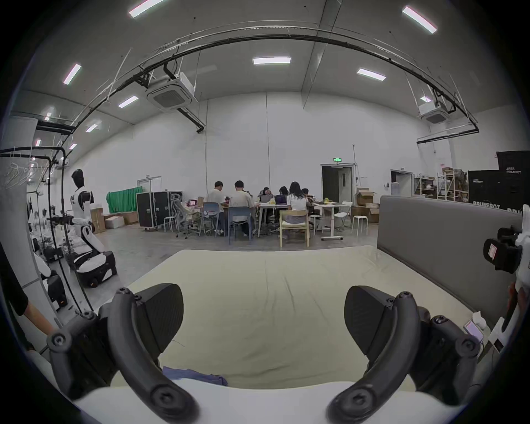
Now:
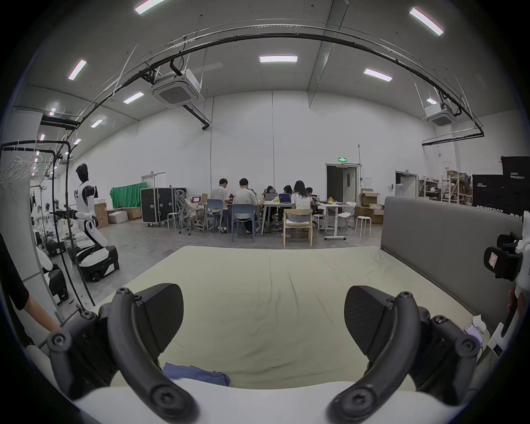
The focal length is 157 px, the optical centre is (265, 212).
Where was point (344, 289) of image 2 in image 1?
[344, 290]
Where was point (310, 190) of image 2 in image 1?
[305, 190]
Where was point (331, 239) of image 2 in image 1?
[328, 239]
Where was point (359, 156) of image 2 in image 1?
[354, 155]
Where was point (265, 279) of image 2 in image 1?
[262, 281]
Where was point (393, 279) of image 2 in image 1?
[390, 278]
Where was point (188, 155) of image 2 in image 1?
[183, 158]
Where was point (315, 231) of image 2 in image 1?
[312, 232]
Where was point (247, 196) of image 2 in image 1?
[243, 198]
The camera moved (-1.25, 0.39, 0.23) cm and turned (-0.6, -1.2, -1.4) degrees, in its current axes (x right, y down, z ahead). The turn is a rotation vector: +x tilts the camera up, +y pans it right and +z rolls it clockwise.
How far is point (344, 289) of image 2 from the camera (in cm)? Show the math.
Same point in image 1: (344, 290)
Lens distortion: too large to triangulate
Depth ≈ 74.4 cm
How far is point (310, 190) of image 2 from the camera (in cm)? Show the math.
Same point in image 1: (305, 190)
Lens distortion: small
With the camera's turn undone = (305, 190) rotated by (0.6, 1.2, 1.4) degrees = (309, 189)
Parallax in x = 309 − 310 = -1 px, too small to triangulate
Depth ≈ 451.9 cm
